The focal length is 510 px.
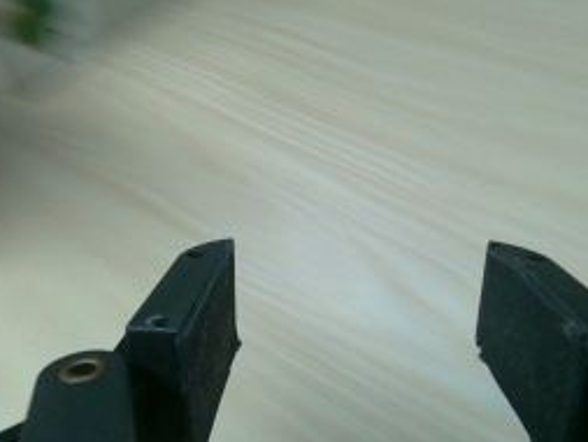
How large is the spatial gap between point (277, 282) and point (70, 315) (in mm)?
86

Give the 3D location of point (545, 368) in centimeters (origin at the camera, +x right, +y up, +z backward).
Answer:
(3.9, -2.3, -7.7)

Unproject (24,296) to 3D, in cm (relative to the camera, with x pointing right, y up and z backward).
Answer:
(-11.6, -3.3, -21.8)

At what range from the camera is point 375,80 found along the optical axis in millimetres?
285

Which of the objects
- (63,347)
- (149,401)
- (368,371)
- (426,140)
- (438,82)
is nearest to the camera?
(149,401)

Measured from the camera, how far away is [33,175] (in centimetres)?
27.6

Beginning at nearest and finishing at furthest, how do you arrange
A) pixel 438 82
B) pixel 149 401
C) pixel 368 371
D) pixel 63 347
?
pixel 149 401
pixel 368 371
pixel 63 347
pixel 438 82

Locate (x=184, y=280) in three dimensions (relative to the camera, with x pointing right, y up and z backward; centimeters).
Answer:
(-1.8, -1.0, -8.4)

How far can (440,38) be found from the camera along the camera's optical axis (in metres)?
0.303

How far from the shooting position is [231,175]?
25.0cm

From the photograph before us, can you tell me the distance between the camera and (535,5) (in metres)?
0.311

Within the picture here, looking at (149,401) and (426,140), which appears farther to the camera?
(426,140)

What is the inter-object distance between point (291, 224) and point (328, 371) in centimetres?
7.2

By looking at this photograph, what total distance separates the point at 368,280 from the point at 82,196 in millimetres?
153

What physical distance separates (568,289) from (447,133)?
178mm

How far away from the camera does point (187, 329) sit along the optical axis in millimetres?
71

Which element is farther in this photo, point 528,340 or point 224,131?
point 224,131

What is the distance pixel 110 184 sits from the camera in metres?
0.260

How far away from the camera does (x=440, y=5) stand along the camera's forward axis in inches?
12.95

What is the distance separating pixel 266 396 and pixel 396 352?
4.7 centimetres

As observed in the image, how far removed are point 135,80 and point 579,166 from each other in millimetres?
258

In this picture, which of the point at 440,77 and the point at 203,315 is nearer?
the point at 203,315

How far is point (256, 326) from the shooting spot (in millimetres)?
189
